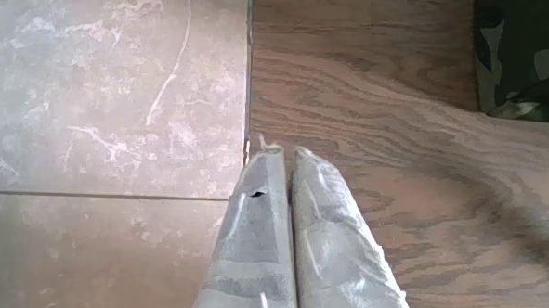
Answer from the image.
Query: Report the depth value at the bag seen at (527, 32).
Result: roughly 56.3 cm
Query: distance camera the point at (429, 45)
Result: roughly 66.4 cm
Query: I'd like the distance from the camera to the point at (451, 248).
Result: roughly 62.7 cm
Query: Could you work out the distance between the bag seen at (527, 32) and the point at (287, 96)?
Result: roughly 23.0 cm
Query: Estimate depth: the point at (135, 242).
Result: roughly 60.1 cm
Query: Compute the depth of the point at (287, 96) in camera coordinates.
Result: roughly 64.3 cm
